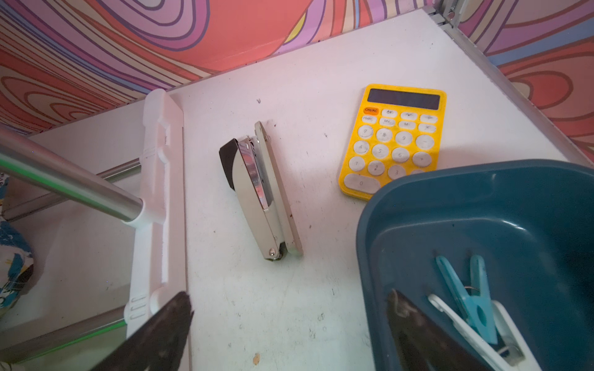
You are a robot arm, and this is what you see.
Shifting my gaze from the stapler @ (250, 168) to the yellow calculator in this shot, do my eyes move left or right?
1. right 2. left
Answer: 1
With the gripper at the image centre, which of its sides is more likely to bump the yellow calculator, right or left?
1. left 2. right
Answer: 2
